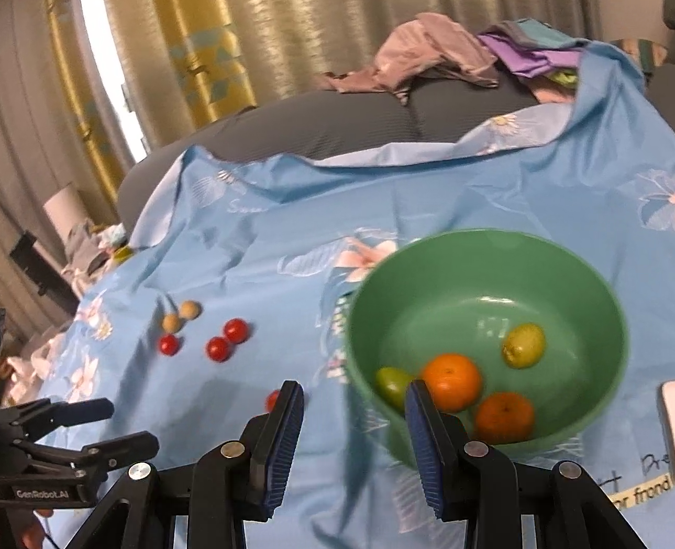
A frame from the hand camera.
lens-to-bowl near (485, 282) distance: 28.4 cm.
point (189, 283) depth from viewpoint: 43.9 cm.
point (492, 278) camera depth: 28.0 cm.
